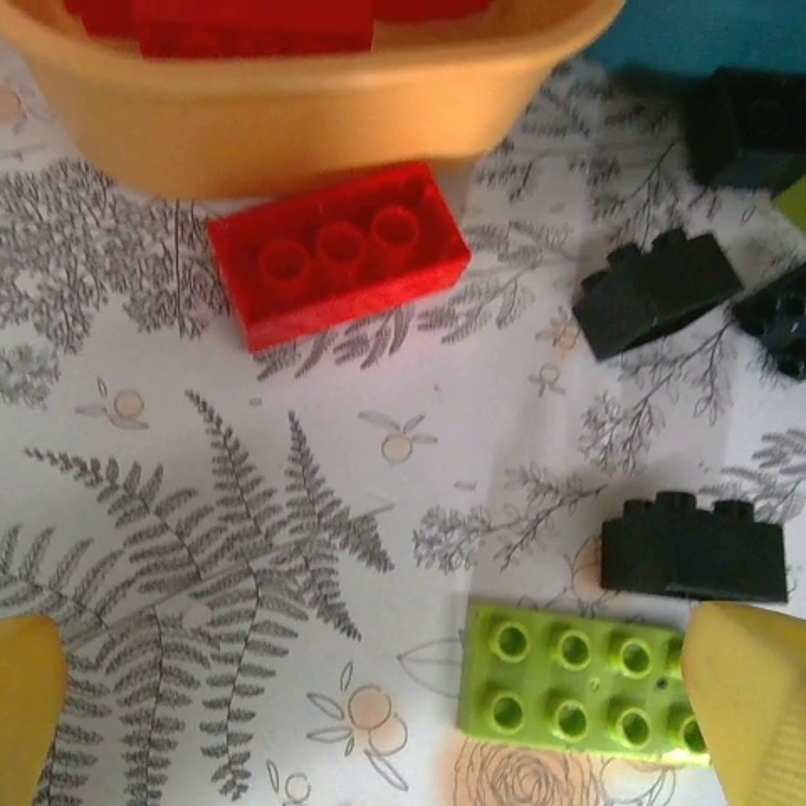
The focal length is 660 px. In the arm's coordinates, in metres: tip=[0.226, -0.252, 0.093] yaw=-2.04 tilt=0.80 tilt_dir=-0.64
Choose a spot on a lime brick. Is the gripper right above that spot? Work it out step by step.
Lime brick: at (581, 689)
Going straight down, the gripper lands at: (320, 637)
Error right in the picture: about 0.064 m
Error up in the picture: about -0.012 m
Picture right, in the arm's axes = (cos(yaw), sin(yaw)) = (cos(-2.04), sin(-2.04)) = (-0.452, -0.892)
Picture up, in the arm's axes = (-sin(yaw), cos(yaw)) = (0.892, -0.452)
Move = error right * picture right + error up * picture up = 0.064 * (-0.452, -0.892) + (-0.012) * (0.892, -0.452) = (-0.040, -0.052) m
Target = tip + move = (0.226, -0.252) + (-0.040, -0.052) = (0.186, -0.304) m
Length of the move = sqrt((-0.040)^2 + (-0.052)^2) = 0.066 m
Lined up (within 0.02 m)? 0.066 >= 0.02, so no
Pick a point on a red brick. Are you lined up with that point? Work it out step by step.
Red brick: at (338, 252)
Going straight down, the gripper lands at: (320, 637)
Error right in the picture: about 0.002 m
Error up in the picture: about 0.098 m
Picture right, in the arm's axes = (cos(yaw), sin(yaw)) = (cos(-2.04), sin(-2.04)) = (-0.452, -0.892)
Picture up, in the arm's axes = (-sin(yaw), cos(yaw)) = (0.892, -0.452)
Move = error right * picture right + error up * picture up = 0.002 * (-0.452, -0.892) + 0.098 * (0.892, -0.452) = (0.087, -0.046) m
Target = tip + move = (0.226, -0.252) + (0.087, -0.046) = (0.313, -0.298) m
Length of the move = sqrt(0.087^2 + (-0.046)^2) = 0.098 m
Lined up (within 0.02 m)? 0.098 >= 0.02, so no
